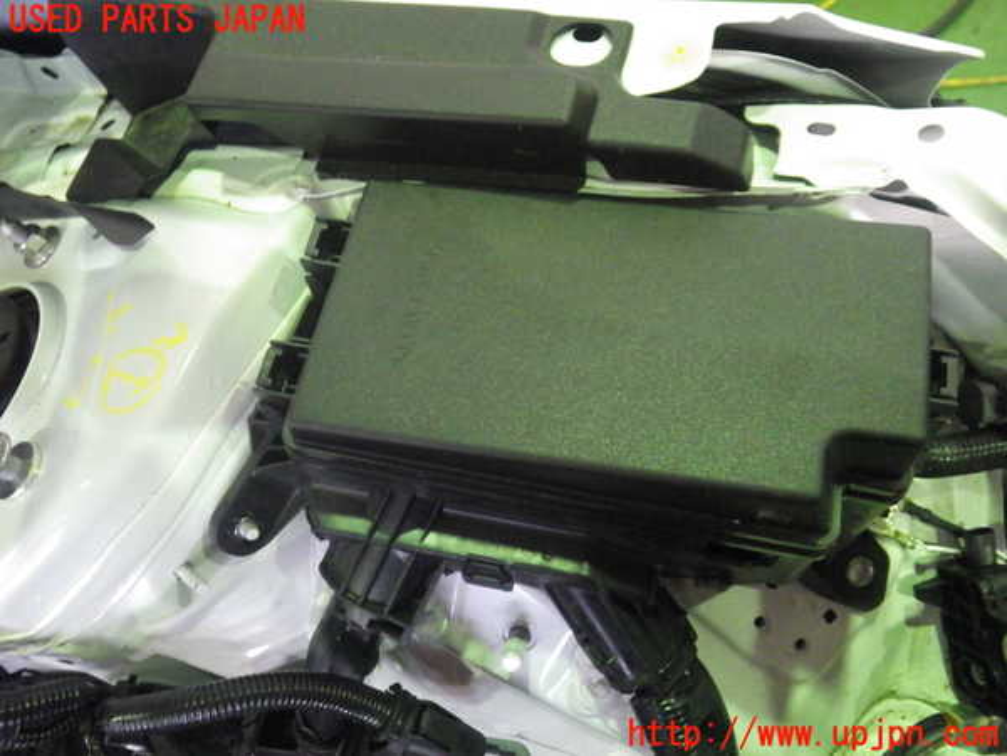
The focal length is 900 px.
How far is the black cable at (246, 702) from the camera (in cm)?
50.1
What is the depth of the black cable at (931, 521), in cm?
47.4
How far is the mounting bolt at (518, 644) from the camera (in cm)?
51.4
